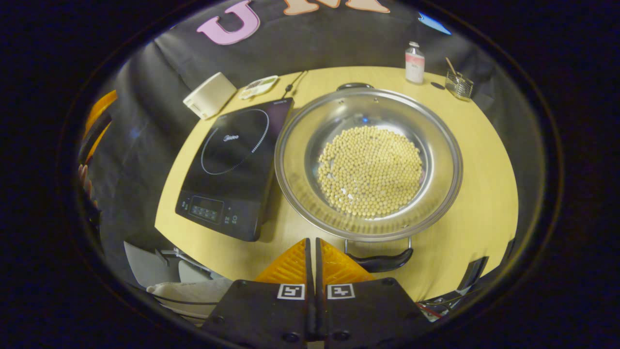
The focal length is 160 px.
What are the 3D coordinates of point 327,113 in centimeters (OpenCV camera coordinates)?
(2.9, -13.0, 25.1)

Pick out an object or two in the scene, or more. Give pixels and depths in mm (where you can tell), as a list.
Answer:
- pot [368, 165]: 236 mm
- cooktop [232, 165]: 256 mm
- table [484, 194]

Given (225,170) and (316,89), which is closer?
(225,170)

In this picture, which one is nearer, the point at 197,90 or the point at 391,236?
the point at 391,236

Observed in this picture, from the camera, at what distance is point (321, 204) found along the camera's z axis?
212mm

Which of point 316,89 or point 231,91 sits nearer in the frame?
point 316,89

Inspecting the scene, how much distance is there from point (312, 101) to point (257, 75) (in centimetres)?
49.6

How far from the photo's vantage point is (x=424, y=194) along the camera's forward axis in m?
0.181

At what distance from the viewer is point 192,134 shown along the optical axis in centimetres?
50.8

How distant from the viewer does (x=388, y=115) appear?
234 mm

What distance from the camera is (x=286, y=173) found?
20.4 cm

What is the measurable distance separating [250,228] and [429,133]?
0.316 m

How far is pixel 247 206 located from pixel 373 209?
18.1cm

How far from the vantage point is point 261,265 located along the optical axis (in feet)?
0.685

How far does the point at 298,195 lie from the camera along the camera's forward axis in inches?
7.59

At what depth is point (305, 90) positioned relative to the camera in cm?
41.9

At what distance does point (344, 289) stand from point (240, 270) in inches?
9.30

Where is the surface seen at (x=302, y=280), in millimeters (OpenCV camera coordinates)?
(-5, 72, 77)
